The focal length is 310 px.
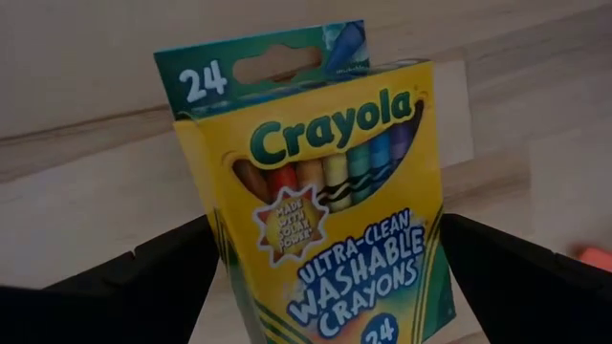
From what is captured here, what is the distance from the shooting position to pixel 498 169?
130mm

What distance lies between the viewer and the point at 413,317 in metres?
0.096

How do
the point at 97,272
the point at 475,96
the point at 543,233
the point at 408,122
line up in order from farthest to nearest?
the point at 543,233, the point at 475,96, the point at 408,122, the point at 97,272

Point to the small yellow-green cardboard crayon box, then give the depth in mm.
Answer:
(316, 191), 77 mm

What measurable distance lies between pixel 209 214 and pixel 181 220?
0.036 metres

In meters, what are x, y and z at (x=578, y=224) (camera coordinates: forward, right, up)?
(0.146, 0.129, -0.023)

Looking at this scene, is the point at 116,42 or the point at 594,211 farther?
the point at 594,211

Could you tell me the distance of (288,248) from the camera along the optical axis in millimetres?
76

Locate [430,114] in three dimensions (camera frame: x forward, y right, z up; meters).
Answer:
(0.088, 0.035, 0.018)

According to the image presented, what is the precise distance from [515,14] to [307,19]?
0.257 ft

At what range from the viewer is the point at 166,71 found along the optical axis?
81 mm

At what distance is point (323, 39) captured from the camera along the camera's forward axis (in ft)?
0.329

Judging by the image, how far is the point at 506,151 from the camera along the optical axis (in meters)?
0.128

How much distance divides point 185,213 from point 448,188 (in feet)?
0.341

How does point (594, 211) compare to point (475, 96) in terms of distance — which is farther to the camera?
point (594, 211)

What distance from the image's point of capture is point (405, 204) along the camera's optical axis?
0.292 feet

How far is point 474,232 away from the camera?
8.8cm

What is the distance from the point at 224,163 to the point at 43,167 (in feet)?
0.243
